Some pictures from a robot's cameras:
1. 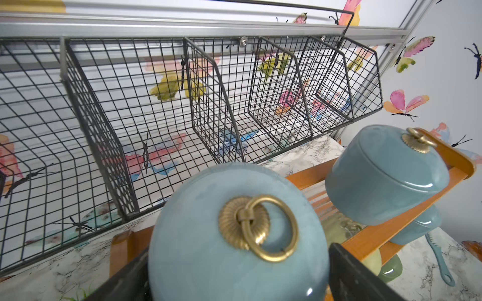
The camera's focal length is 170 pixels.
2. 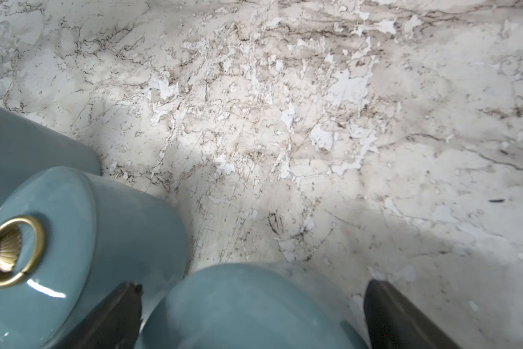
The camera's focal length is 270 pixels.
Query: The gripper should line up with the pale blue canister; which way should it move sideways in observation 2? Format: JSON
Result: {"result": "left"}
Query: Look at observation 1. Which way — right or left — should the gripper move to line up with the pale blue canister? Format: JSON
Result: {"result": "right"}
